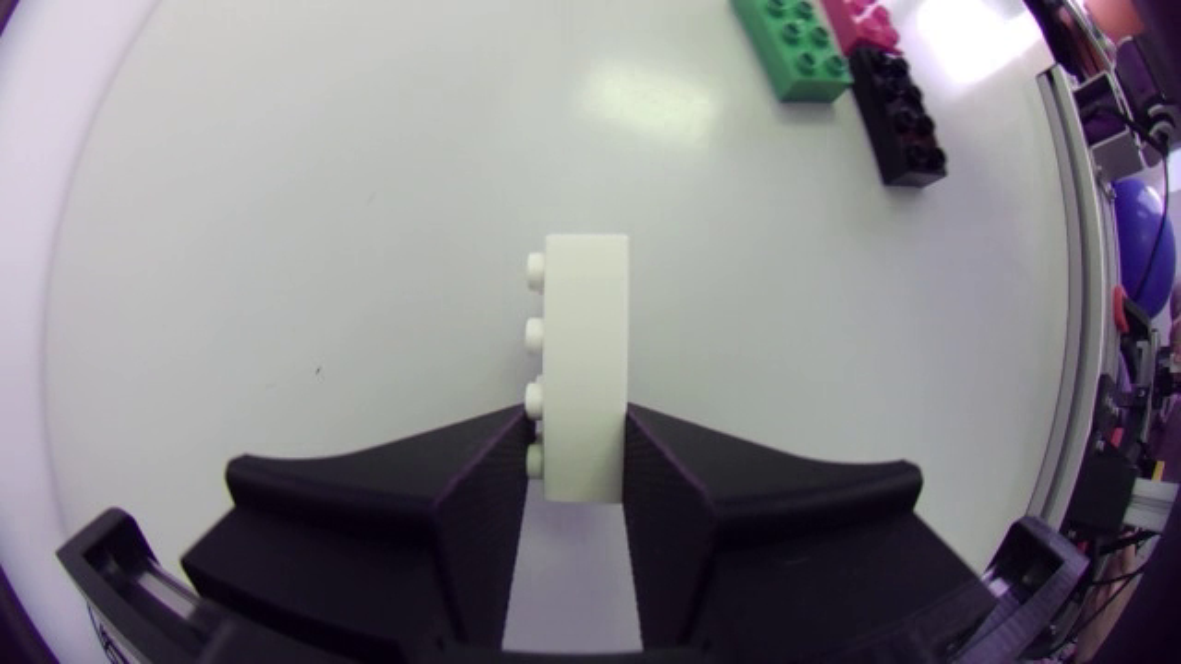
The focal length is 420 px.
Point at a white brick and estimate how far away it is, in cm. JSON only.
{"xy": [589, 360], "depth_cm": 10.7}
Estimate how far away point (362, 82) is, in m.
0.153
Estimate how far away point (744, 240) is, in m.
0.142
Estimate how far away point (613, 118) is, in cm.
14.7
